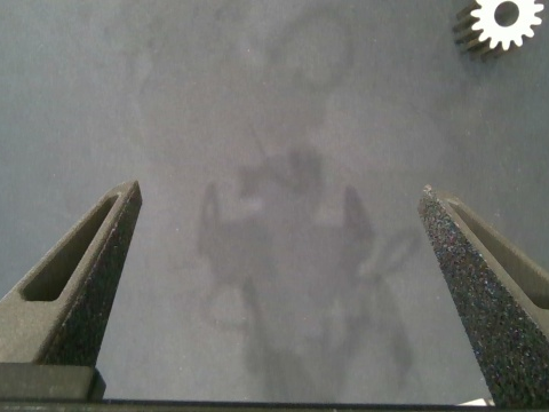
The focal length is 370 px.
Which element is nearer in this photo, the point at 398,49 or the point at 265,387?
the point at 398,49

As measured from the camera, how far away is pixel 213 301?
0.293 m

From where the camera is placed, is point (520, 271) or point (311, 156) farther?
point (311, 156)

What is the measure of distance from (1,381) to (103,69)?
25.8cm

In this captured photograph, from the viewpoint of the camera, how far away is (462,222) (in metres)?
0.107

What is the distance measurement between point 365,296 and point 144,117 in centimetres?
21.6

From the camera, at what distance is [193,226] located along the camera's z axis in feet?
0.931

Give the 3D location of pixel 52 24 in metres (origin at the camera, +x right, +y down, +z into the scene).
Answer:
(-0.164, -0.133, 0.260)

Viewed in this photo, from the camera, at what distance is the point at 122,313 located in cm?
29.5

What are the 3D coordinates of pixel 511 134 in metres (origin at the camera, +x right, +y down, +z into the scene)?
(0.167, -0.051, 0.273)

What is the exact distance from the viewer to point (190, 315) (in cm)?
29.5

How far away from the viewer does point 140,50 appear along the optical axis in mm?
263

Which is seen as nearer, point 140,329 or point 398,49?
point 398,49

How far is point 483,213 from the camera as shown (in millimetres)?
281

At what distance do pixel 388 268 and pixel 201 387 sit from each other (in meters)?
0.181

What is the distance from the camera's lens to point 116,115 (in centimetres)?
27.0

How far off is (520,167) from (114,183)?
299 mm

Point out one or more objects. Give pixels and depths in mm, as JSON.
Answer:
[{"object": "disc", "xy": [502, 23], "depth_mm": 248}]
